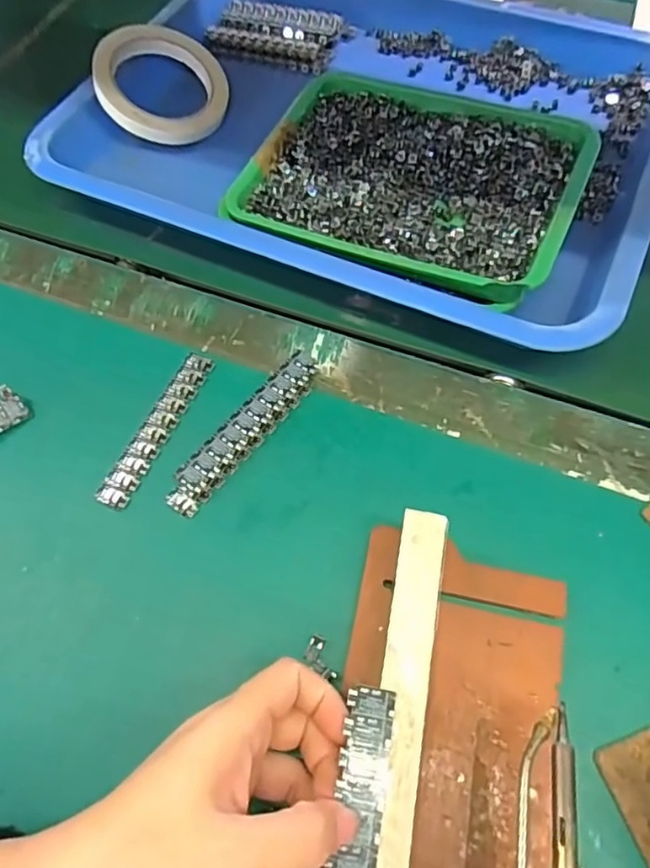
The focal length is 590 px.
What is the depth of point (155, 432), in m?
0.353
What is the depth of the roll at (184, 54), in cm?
47.7
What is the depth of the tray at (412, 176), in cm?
41.8
